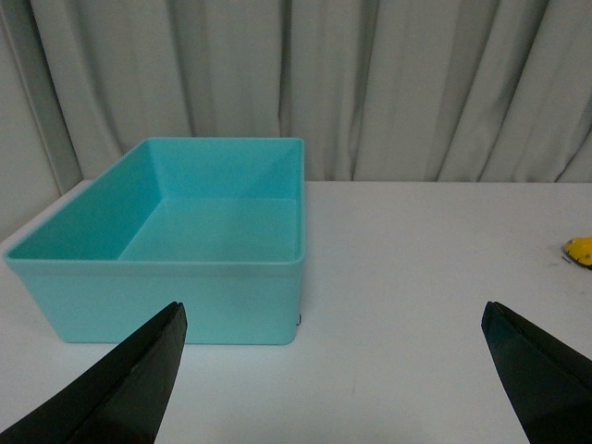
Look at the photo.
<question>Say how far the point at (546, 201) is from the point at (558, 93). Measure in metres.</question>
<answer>0.202 metres</answer>
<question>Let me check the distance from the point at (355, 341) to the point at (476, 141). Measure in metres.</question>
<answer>0.437 metres</answer>
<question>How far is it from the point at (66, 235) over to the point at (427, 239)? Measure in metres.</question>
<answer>0.474 metres</answer>
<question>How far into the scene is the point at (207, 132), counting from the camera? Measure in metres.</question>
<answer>0.621 metres</answer>
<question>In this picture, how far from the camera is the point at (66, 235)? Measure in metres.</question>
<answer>0.370 metres</answer>
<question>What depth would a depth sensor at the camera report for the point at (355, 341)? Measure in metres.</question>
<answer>0.388 metres</answer>
